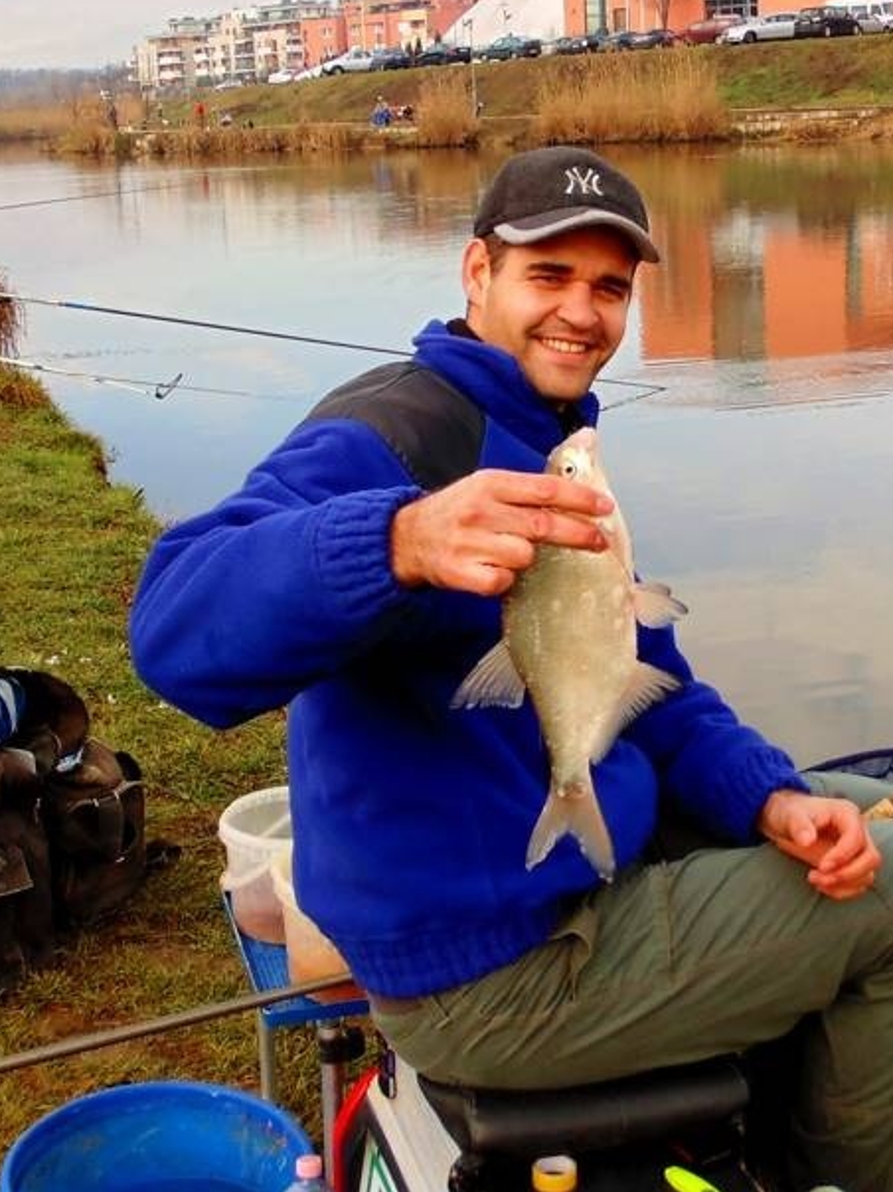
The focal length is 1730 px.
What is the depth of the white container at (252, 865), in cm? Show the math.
Edge pixels: (275, 785), (275, 944)
Physical size ≈ 33.0 cm
Size in pixels = 944 − 785 = 159 px
Distance = focal length × physical size / size in pixels = 1730 × 33.0 / 159 = 359.1 cm
